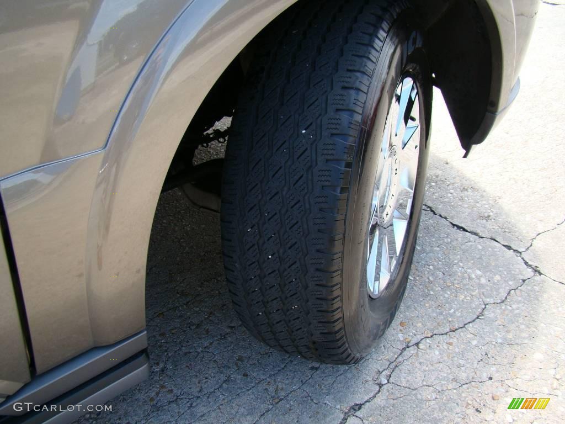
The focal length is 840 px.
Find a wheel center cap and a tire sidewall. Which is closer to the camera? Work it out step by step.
Wheel center cap: at (389, 187), depth ≈ 195.3 cm
Tire sidewall: at (361, 188), depth ≈ 158.8 cm
Comparison: 158.8 < 195.3
Answer: tire sidewall
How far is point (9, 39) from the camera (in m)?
1.184
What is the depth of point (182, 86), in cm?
132.8
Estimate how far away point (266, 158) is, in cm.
156.5
